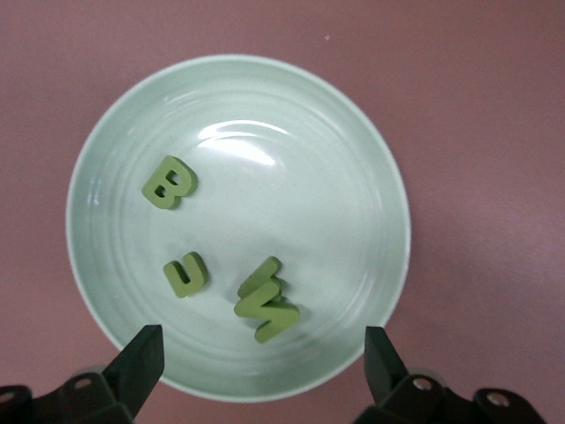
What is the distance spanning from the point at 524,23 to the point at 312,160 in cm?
14.0

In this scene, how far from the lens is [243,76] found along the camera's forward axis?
0.190m

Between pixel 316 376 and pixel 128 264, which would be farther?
pixel 128 264

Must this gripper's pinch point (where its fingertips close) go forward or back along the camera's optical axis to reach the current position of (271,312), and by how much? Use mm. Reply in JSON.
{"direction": "forward", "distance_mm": 42}

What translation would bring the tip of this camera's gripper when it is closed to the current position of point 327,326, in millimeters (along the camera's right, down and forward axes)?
(37, 6, 46)

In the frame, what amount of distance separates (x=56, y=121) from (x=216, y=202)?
0.397 feet

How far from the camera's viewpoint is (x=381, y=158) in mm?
181

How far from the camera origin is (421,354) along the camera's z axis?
0.713 ft

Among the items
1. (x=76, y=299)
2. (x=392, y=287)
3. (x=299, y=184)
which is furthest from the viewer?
(x=76, y=299)

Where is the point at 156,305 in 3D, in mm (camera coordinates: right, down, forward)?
(-84, 59, 224)

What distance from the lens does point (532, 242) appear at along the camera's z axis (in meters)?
0.203

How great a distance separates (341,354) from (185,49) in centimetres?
20.6

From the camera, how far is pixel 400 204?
0.593ft

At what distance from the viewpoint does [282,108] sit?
0.653 feet

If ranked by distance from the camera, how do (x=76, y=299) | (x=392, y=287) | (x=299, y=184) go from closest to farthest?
1. (x=392, y=287)
2. (x=299, y=184)
3. (x=76, y=299)

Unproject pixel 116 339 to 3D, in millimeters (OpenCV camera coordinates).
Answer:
(-103, 76, 207)

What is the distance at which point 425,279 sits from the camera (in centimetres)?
21.2

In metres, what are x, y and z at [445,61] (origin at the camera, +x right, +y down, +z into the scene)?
(0.093, -0.089, 0.196)

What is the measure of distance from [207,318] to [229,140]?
116 millimetres

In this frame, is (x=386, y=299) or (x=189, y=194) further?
(x=189, y=194)

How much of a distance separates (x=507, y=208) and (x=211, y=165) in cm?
18.0

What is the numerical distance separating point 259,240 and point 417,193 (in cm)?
10.1

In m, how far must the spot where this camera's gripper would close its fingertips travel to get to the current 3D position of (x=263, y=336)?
0.047

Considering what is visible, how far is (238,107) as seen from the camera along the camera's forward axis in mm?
203

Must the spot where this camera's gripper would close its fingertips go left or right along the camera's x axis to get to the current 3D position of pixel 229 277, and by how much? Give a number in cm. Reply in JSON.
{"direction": "left", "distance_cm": 2.6}

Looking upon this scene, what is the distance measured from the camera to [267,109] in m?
0.201
